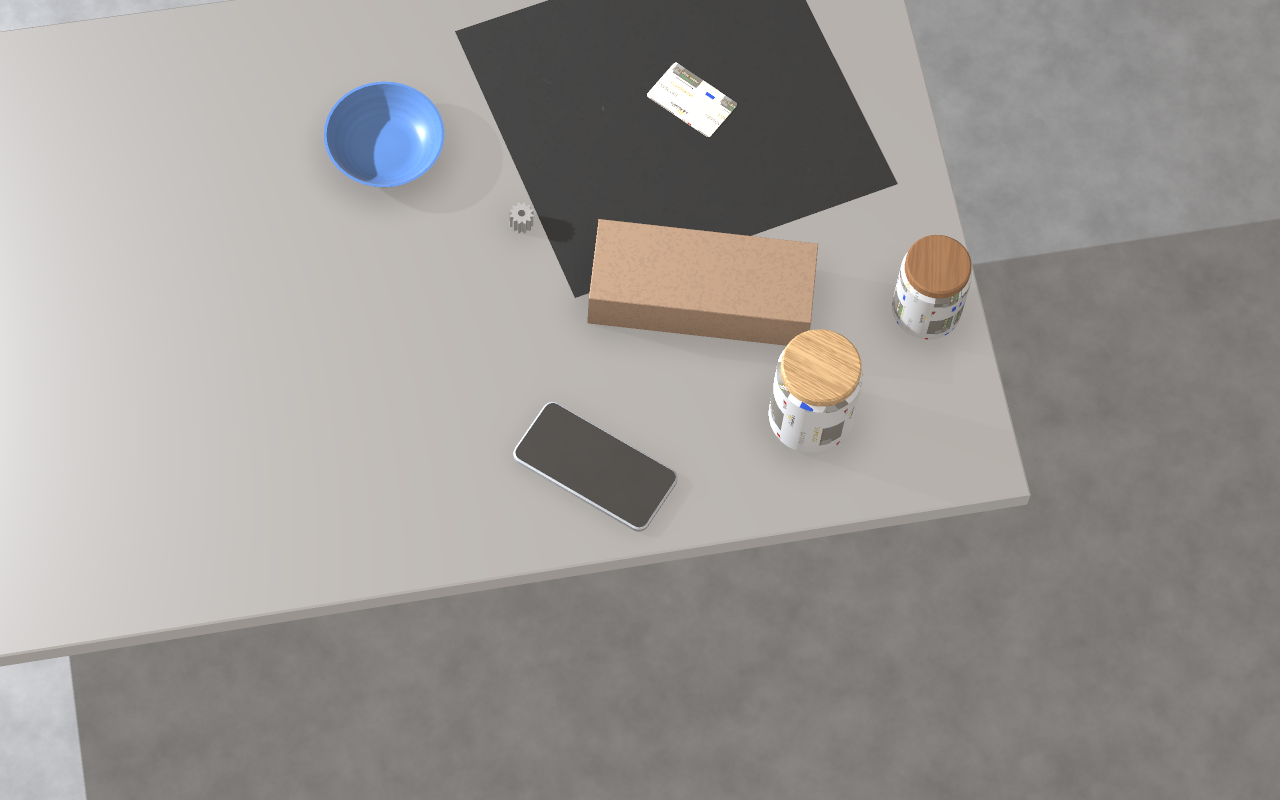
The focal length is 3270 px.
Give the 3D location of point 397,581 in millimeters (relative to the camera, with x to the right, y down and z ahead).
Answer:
(-247, 184, 3324)

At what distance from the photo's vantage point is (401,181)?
3.49 m

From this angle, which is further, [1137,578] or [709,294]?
[1137,578]

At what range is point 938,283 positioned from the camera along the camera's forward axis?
11.045ft

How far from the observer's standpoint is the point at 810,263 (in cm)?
342.6

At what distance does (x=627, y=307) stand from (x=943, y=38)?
3.516ft

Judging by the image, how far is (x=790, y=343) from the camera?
10.861 feet

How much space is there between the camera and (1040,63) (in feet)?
14.14

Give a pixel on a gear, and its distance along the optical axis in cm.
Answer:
[521,217], 347.7 cm

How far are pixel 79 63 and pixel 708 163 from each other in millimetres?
693

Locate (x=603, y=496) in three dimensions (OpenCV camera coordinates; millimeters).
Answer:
(-38, 99, 3363)

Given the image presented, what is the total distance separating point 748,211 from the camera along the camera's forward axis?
3.52m

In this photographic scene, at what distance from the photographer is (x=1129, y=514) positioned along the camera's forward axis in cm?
404.7

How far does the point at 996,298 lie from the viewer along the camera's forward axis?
163.94 inches

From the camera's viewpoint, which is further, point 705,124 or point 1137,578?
point 1137,578

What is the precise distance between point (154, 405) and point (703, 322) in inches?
22.74

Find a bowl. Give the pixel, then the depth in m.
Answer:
(384,134), 3.533 m

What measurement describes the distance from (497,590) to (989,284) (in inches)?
29.64
